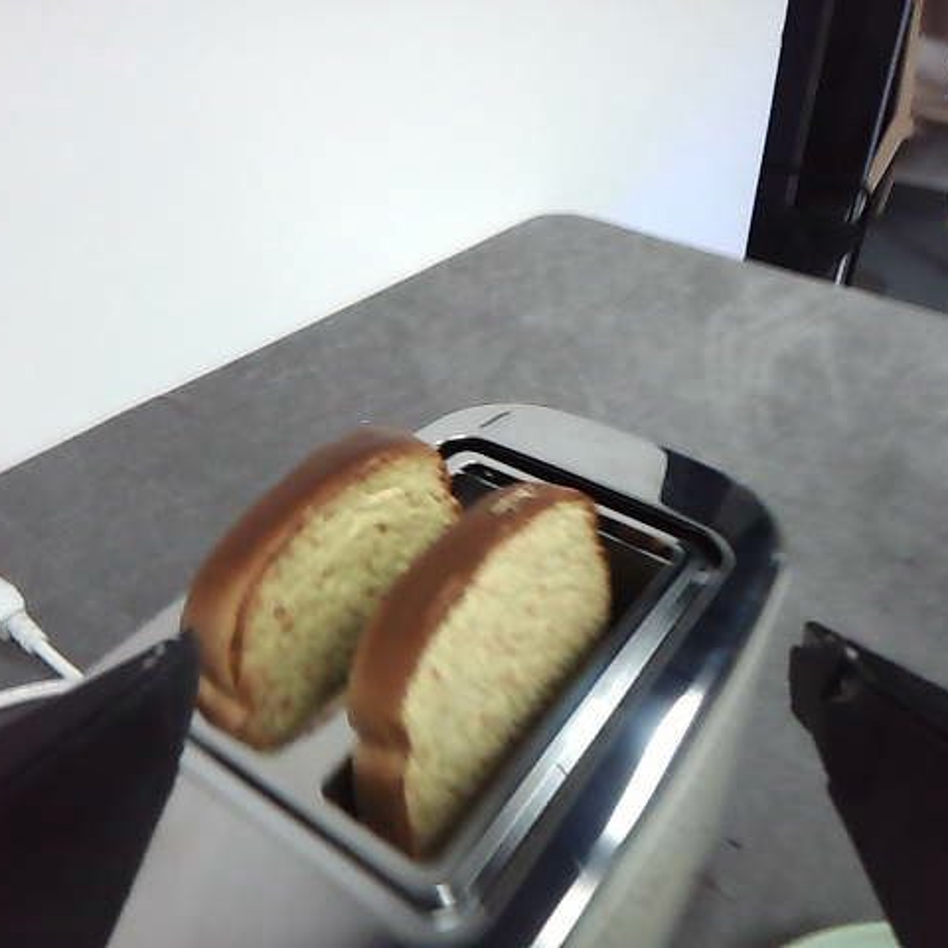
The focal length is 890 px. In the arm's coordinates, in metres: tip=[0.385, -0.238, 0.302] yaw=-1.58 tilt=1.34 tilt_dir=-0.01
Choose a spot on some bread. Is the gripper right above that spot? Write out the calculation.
Bread: pixel (496, 652)
Where the gripper would land: below the picture
Offset right in the picture ≈ -0.002 m
Offset up in the picture ≈ 0.085 m
Picture right, in the arm's axes = (cos(yaw), sin(yaw)) = (cos(-1.58), sin(-1.58)) = (-0.009, -1.000)
Picture up, in the arm's axes = (-sin(yaw), cos(yaw)) = (1.000, -0.009)
Move = offset right × picture right + offset up × picture up = -0.002 × (-0.009, -1.000) + 0.085 × (1.000, -0.009) = (0.085, 0.001) m
New position = tip + move = (0.385, -0.238) + (0.085, 0.001) = (0.470, -0.237) m
Distance to move = √(0.085² + 0.001²) = 0.085 m
Lined up (within 0.02 m)? 0.085 ≥ 0.02, so no
